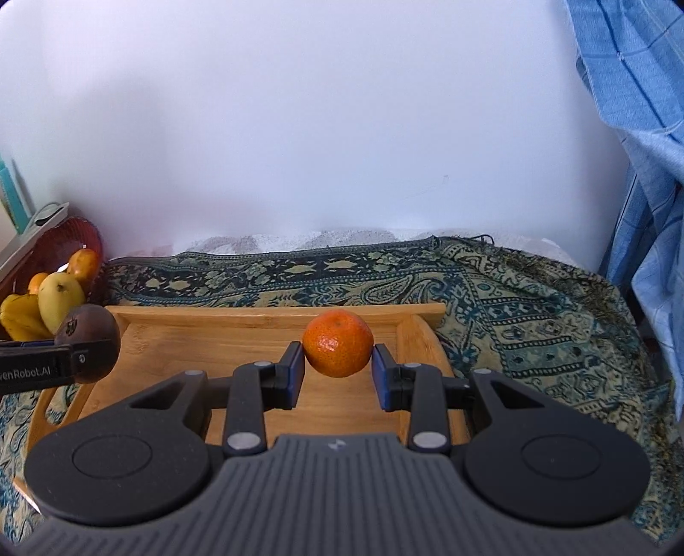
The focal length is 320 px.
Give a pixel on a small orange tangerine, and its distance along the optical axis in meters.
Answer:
(337, 346), 0.135 meters

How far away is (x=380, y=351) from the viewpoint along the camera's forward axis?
126mm

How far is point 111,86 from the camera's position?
340mm

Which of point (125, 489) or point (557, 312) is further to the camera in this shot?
point (557, 312)

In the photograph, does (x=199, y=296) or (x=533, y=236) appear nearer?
(x=199, y=296)

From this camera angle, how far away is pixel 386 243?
0.42m

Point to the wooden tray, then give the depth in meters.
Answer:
(213, 338), 0.282 meters

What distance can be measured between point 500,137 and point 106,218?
69.1 centimetres

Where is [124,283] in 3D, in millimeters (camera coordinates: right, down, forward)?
(-324, 15, 401)

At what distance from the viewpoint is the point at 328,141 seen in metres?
0.39

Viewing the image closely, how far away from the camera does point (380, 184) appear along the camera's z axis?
422mm

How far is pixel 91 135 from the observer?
391 mm

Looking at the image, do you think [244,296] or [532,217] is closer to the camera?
[244,296]

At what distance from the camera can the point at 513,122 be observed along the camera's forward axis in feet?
1.11

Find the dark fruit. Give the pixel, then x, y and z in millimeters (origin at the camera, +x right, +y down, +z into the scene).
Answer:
(94, 325), at (-182, 38, 183)

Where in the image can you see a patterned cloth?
[512, 307]

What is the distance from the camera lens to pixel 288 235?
48.0 centimetres

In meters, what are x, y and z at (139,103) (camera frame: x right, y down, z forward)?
(-0.304, -0.259, 0.362)

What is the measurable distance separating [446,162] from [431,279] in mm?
173

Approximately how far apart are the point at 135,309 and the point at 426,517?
362 millimetres

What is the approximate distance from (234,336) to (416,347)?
164 millimetres
